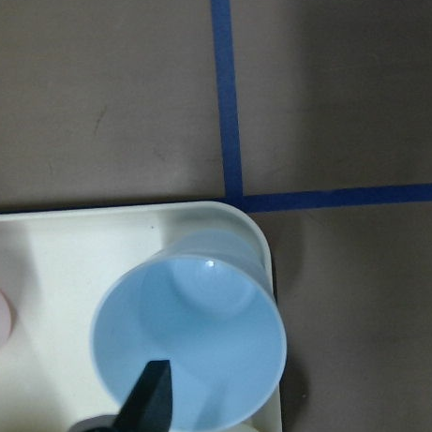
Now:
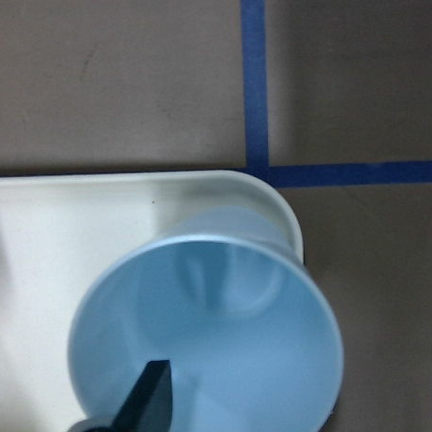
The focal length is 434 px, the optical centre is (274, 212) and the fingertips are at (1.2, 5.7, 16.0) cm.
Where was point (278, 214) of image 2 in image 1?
[252, 234]
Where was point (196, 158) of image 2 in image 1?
[185, 192]
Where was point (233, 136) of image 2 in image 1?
[214, 173]
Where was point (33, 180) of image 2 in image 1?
[57, 213]
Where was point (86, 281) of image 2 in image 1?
[100, 292]
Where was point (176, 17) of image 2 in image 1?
[167, 84]
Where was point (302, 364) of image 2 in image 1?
[265, 350]
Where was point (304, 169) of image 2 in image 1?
[271, 197]
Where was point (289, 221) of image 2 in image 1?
[259, 241]
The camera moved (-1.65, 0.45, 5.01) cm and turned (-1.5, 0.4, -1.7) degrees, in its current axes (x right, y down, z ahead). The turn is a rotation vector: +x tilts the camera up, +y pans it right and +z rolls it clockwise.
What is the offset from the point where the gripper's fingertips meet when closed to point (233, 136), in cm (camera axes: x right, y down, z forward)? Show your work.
Match in image 1: (214, 173)
Lens distortion: small
Corrected for the turn = (214, 173) rotated by (1.5, -0.4, 1.7) degrees = (212, 160)
Parallax in y = 160 - 136 = 24 px
Pixels from centre = 160 - 212 = -52 px
Depth = (focal length · move down - pixels from centre · move ahead) / parallax = (434 · 0.45 - (-52) · 5.01) / 24 = (195.3 - (-260.52)) / 24 = 455.82 / 24 = 19.0 cm
Right of the camera = (x - centre x) · depth / focal length = (233 - 274) · 19.0 / 434 = -1.8 cm
Down from the camera = (y - centre y) · depth / focal length = (136 - 212) · 19.0 / 434 = -3.3 cm
Offset = (right, down, depth) - fingertips = (-1.8, -3.3, 19.0) - (1.2, 5.7, 16.0) = (-3.0, -9.0, 3.0) cm
Would closing now pinch that exact spot? no
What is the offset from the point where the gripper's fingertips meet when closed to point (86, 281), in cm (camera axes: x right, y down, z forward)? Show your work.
Match in image 1: (100, 292)
Lens distortion: small
Corrected for the turn = (100, 292) rotated by (1.5, -0.4, 1.7) degrees = (95, 275)
Parallax in x = 95 - 86 = 9 px, too small to triangulate
Estimated depth ≈ 20.3 cm
Right of the camera = (x - centre x) · depth / focal length = (86 - 274) · 20.3 / 434 = -8.8 cm
Down from the camera = (y - centre y) · depth / focal length = (281 - 212) · 20.3 / 434 = 3.2 cm
Offset = (right, down, depth) - fingertips = (-8.8, 3.2, 20.3) - (1.2, 5.7, 16.0) = (-10.0, -2.5, 4.3) cm
Would closing now pinch that exact spot? no
